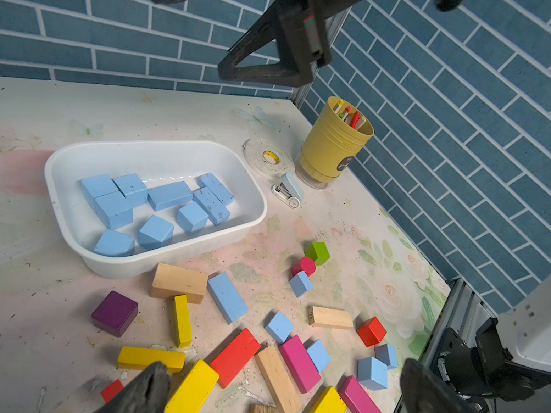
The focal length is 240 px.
If the camera image were flipped horizontally, on which side of the blue cube located at (112, 206) would the tape roll appear, right or left?

Left

A horizontal line sweeps up the photo from the bottom edge. Which of the blue cube located at (112, 206) or the purple cube located at (114, 313) does it touch first?

The purple cube

Poking the purple cube located at (114, 313) so it drifts away from the tape roll: right or left side, as the camera sees it?

Right

With depth measured from the camera, does `depth(the tape roll) > depth(the blue cube located at (112, 206))` hold?

Yes

Assuming they are the same real size, which would fill more of this camera's frame, the tape roll or the purple cube located at (114, 313)?

The purple cube

